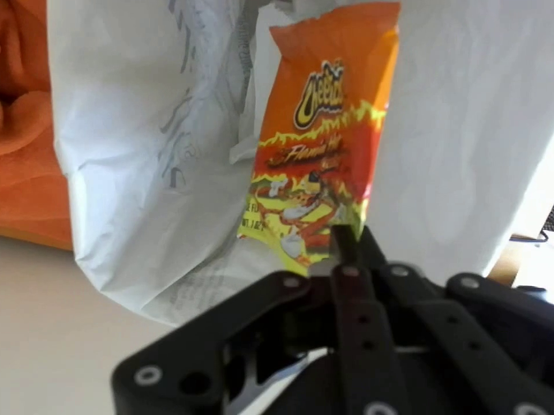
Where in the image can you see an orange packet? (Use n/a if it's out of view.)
(324, 132)
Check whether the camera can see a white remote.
nope
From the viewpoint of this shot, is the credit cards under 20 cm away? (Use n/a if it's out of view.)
n/a
